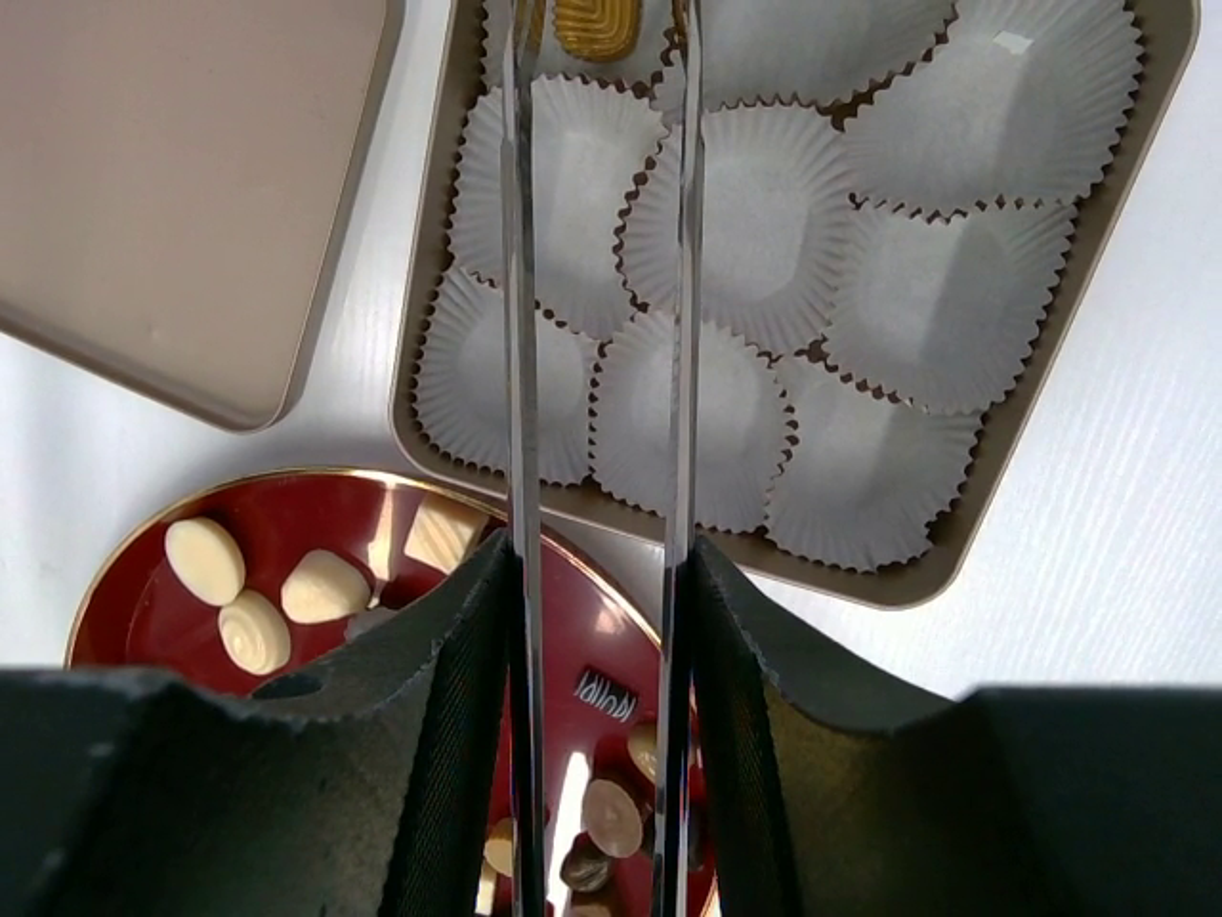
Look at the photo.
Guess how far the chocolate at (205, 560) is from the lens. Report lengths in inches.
Roughly 12.0 inches.
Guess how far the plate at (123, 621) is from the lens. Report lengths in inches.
Roughly 13.2 inches.
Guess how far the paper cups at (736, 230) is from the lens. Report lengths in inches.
Roughly 9.9 inches.
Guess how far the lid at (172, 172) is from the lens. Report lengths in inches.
Roughly 10.9 inches.
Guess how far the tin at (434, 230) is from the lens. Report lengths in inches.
Roughly 9.0 inches.
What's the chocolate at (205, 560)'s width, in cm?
3.9 centimetres, roughly.
